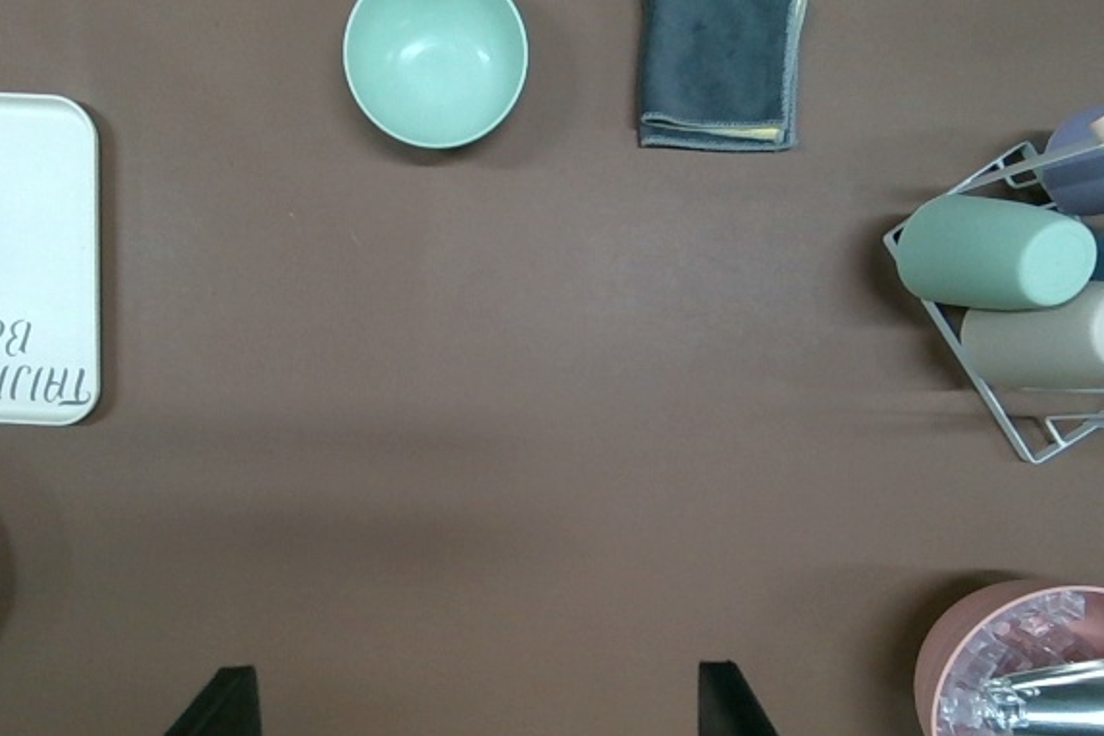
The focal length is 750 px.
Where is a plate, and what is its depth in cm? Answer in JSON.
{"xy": [0, 160], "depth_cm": 59.9}
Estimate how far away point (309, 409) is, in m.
0.62
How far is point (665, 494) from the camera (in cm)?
61.6
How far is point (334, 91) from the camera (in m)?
0.59
